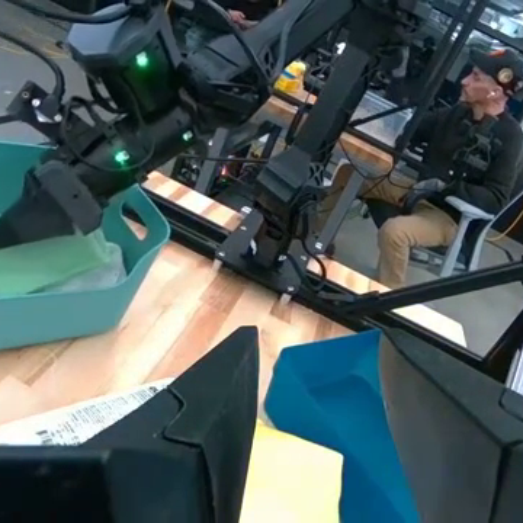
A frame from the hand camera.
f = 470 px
Query: By how much, and which way, is the green cloth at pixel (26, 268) off to the side of the gripper in inches?
Result: Left 9.2 inches.
Query: Camera distance of the green cloth in inches?
Result: Approx. 16.1 inches.
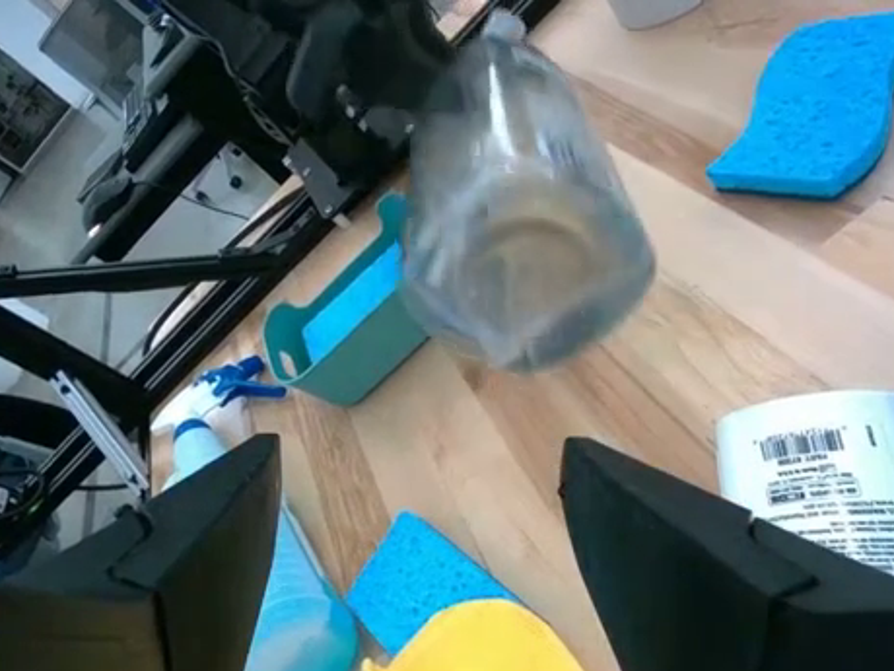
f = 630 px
Query: By how much, and which way, is the blue sponge at pixel (811, 144) off to the side of the gripper in inches?
Result: Right 8.3 inches.
Query: Camera distance of the blue sponge at pixel (811, 144) in inches?
Result: Approx. 12.2 inches.
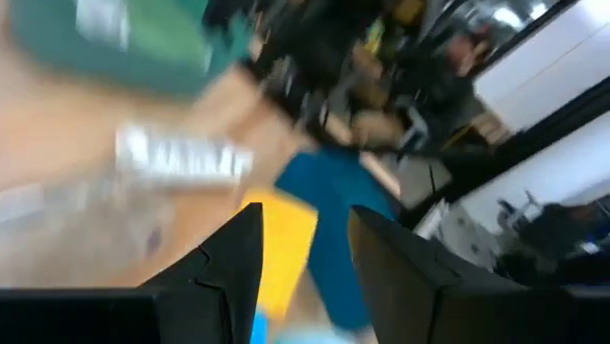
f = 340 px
Query: Camera distance of the yellow cloth at pixel (289, 215) in inches?
Result: Approx. 16.6 inches.
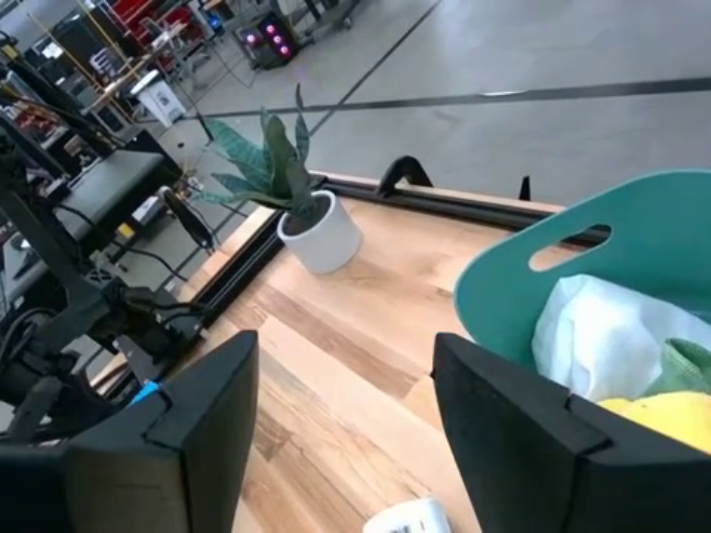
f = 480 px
Query: Camera distance of the green cloth at pixel (698, 370) in inches?
Result: Approx. 10.4 inches.
